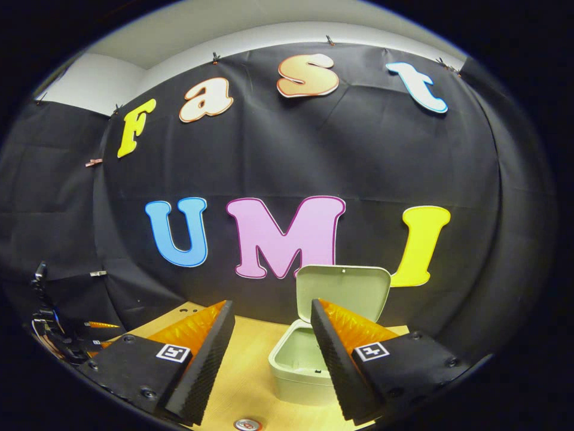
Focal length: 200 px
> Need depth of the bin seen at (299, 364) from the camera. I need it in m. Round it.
I'd say 0.40 m.
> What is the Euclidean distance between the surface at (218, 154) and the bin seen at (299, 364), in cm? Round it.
approx 78 cm
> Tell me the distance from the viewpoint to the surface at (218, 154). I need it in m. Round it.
Depth: 0.56 m.
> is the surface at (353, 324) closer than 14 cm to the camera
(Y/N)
Y
